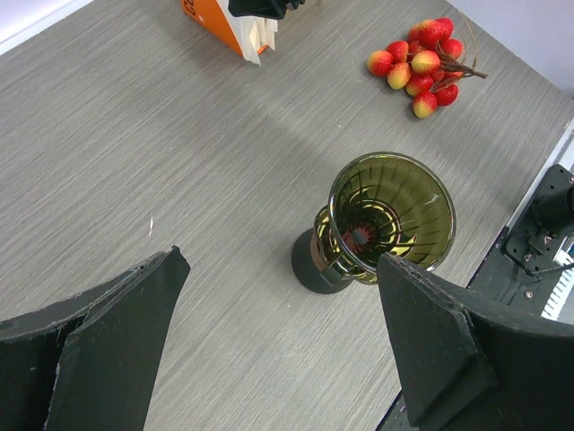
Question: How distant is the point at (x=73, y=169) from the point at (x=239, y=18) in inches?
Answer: 11.4

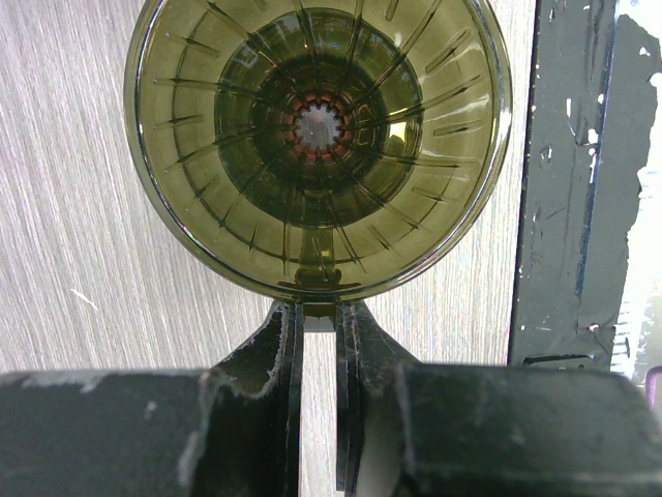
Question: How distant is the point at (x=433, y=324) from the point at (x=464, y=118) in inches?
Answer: 10.8

